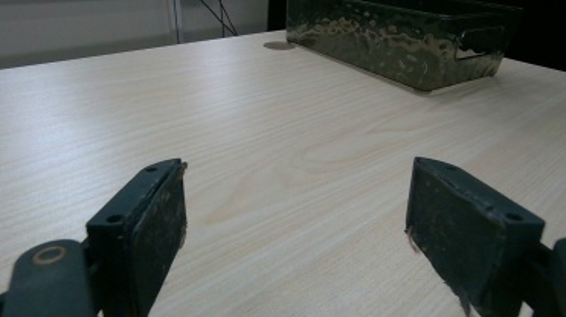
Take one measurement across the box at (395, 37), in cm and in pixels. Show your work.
True span ≈ 28.0 cm
Endpoints: (287, 21), (504, 54)
Span in the image = √((504 − 287)² + (54 − 21)²) = 219 px
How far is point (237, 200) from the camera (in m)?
0.20
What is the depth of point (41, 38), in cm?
125.2
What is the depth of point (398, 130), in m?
0.29
